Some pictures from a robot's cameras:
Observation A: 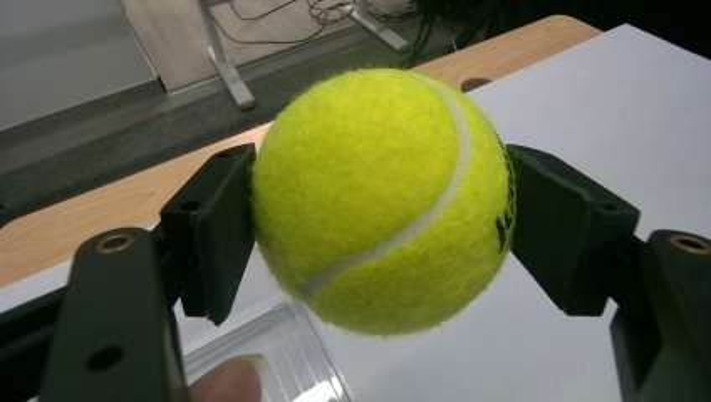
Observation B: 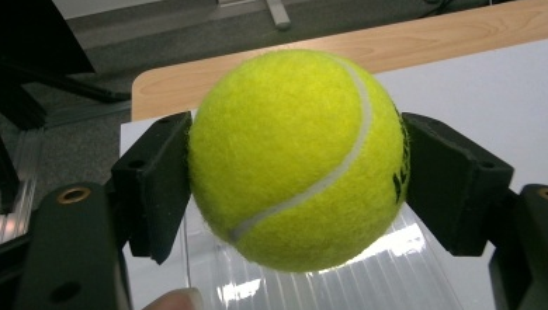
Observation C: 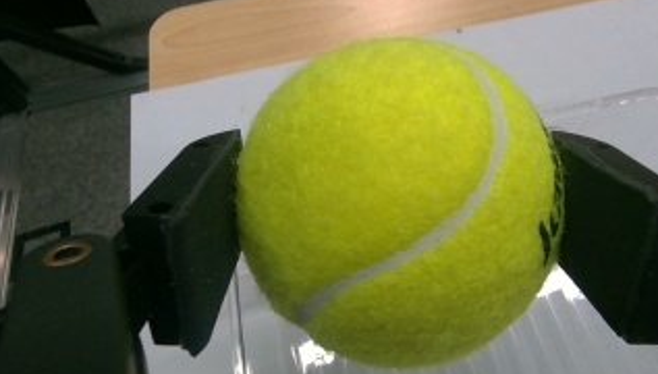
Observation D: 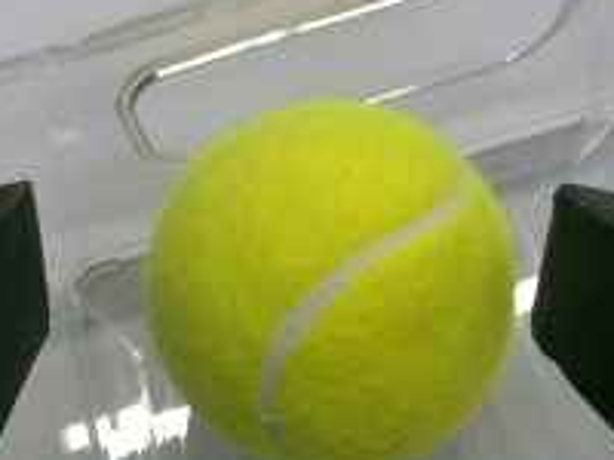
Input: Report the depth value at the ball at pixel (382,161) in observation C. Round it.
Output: Approx. 3 inches.
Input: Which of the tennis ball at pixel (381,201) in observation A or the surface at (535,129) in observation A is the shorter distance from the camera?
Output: The tennis ball at pixel (381,201) in observation A.
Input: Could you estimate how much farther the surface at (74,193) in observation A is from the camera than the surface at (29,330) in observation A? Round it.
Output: Approx. 48 inches.
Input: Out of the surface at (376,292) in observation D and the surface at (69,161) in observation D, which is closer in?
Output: The surface at (376,292) in observation D.
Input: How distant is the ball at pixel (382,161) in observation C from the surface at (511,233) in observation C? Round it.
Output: Approx. 1 inch.
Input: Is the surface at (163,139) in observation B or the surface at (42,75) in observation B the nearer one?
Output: The surface at (163,139) in observation B.
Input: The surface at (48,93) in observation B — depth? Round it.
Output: Approx. 52 inches.
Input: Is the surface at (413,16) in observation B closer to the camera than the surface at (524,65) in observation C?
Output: No.
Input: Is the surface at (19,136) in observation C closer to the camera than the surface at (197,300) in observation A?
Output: No.
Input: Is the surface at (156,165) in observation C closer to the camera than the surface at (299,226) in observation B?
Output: No.
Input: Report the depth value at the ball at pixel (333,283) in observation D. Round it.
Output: Approx. 4 inches.
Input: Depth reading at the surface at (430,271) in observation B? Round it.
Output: Approx. 8 inches.
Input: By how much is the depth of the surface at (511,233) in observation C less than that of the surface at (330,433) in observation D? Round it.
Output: 1 inch.
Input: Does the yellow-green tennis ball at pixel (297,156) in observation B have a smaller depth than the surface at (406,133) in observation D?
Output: Yes.
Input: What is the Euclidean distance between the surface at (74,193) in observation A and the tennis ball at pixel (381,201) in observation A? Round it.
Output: Approx. 62 inches.
